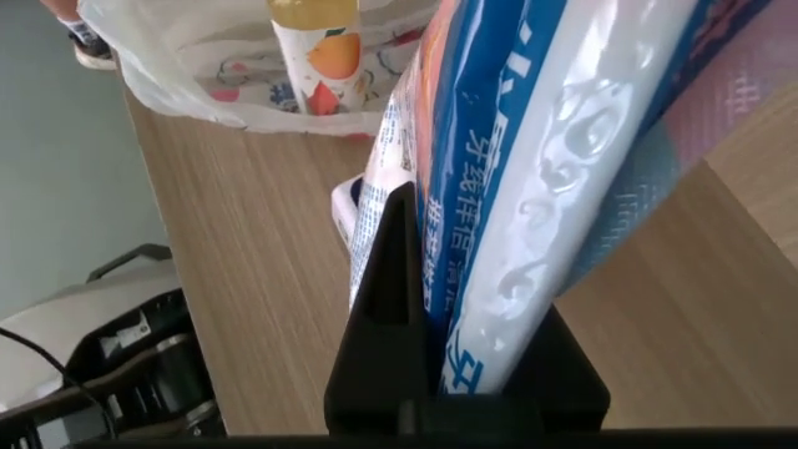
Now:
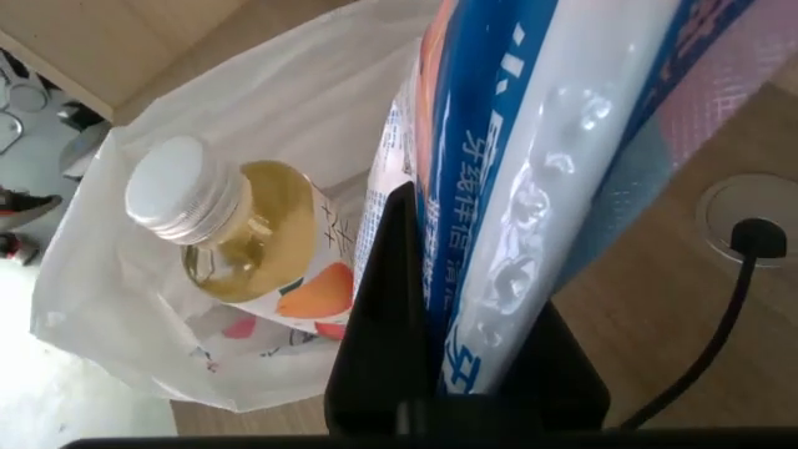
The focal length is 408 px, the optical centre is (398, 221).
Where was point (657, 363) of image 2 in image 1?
hidden
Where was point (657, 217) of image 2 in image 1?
hidden
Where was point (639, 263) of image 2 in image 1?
hidden
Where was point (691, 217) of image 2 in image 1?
hidden
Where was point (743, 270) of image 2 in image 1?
hidden
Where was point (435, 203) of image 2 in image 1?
on the gripper
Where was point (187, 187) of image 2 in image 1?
out of view
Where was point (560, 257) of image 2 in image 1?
on the gripper
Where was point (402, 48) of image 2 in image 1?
out of view
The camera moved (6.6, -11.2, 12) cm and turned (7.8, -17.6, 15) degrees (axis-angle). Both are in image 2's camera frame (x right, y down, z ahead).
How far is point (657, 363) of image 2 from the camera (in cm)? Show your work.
Same point in image 1: hidden, so can't triangulate
Estimated depth ≈ 21.0 cm
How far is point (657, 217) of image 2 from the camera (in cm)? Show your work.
Same point in image 1: hidden, so can't triangulate
Estimated depth ≈ 24.4 cm
